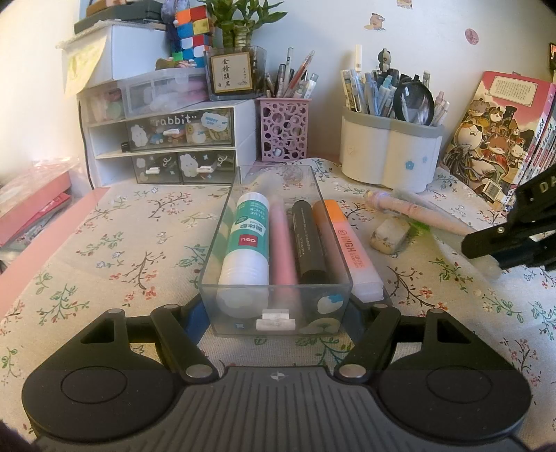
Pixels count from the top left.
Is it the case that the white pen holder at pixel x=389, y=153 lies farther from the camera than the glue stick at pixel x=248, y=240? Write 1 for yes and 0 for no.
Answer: 1
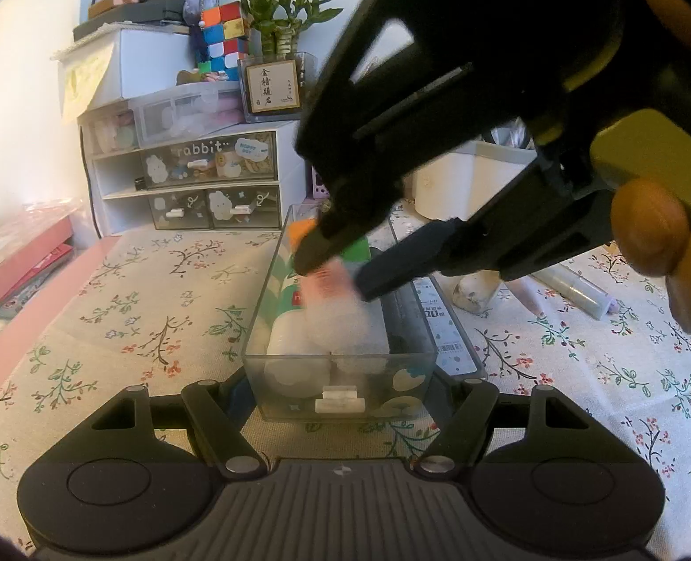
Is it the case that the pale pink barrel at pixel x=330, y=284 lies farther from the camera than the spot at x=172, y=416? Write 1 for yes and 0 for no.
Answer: 1
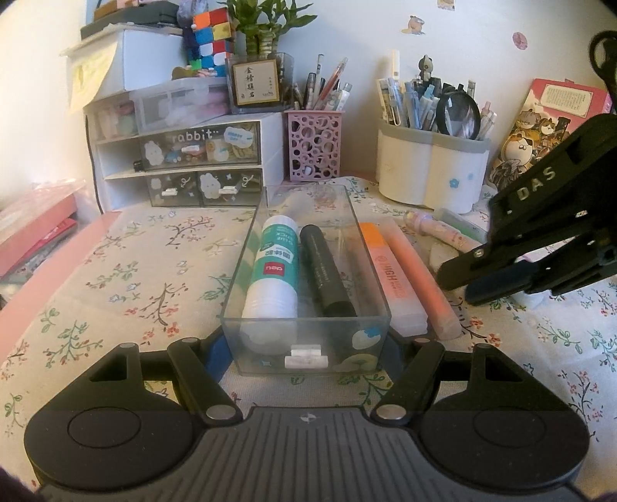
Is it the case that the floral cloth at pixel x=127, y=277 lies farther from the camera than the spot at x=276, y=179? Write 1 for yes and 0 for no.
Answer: 0
